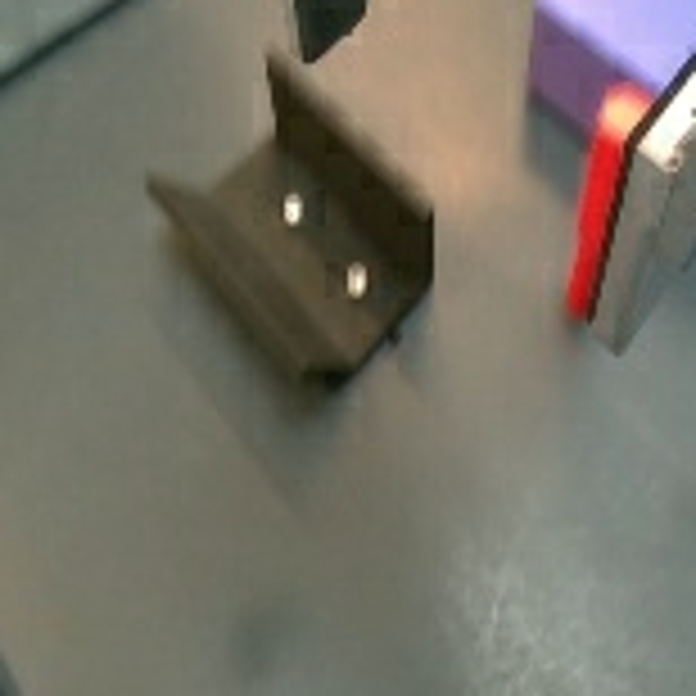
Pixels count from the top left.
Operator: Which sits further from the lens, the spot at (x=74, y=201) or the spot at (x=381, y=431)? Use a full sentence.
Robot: As for the spot at (x=381, y=431) and the spot at (x=74, y=201), the farther away is the spot at (x=74, y=201).
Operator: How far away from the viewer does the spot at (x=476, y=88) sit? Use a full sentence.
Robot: From the lens, the spot at (x=476, y=88) is about 421 mm away.
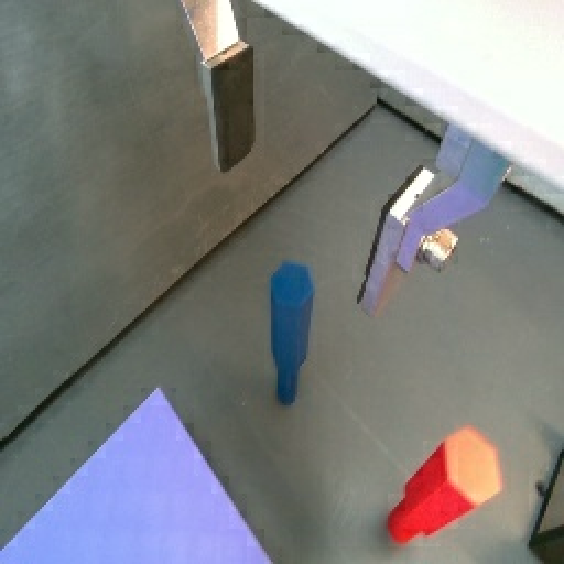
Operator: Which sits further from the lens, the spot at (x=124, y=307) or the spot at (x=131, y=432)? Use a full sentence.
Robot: As for the spot at (x=131, y=432) and the spot at (x=124, y=307), the farther away is the spot at (x=124, y=307).
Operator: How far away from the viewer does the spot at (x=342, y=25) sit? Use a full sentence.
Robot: From the lens, the spot at (x=342, y=25) is about 74 mm away.
